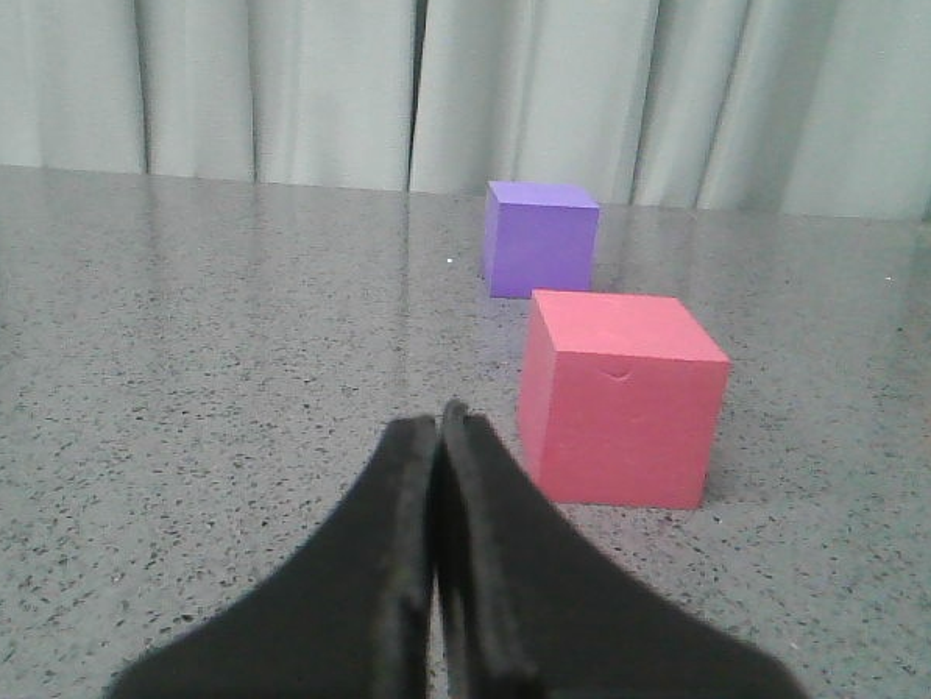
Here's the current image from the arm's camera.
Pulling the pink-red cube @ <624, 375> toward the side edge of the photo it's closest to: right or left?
right
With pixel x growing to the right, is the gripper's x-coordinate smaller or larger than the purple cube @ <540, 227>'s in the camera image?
smaller
